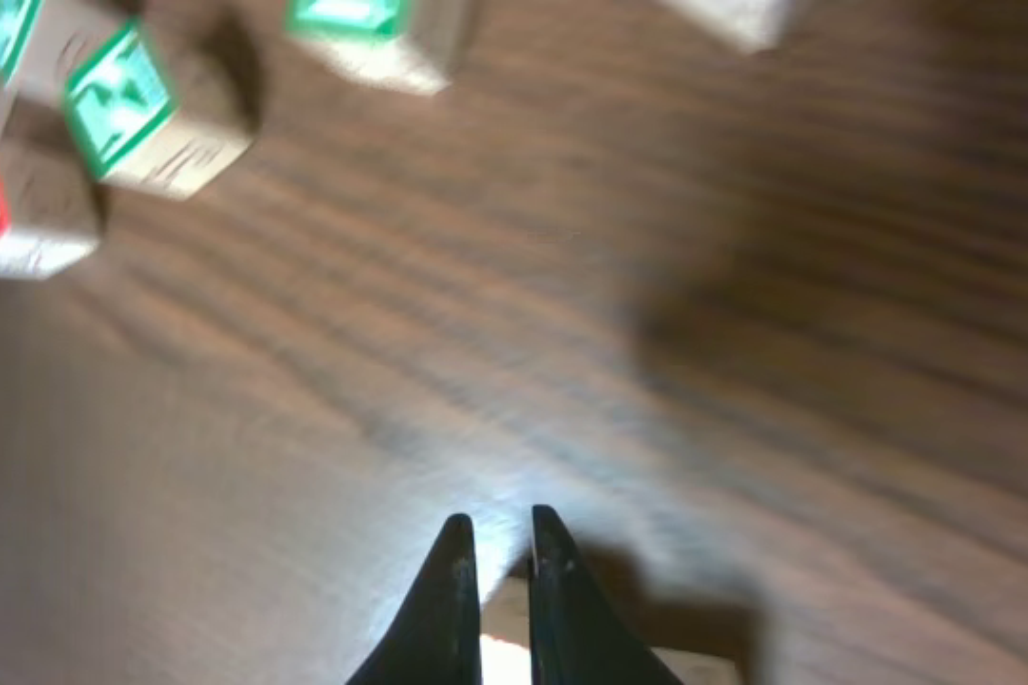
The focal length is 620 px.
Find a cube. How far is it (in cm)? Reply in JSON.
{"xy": [158, 126], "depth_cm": 15.4}
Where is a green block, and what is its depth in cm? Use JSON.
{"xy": [120, 105], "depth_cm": 15.8}
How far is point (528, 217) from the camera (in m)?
0.16
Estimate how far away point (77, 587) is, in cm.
20.6
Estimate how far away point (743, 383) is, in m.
0.14
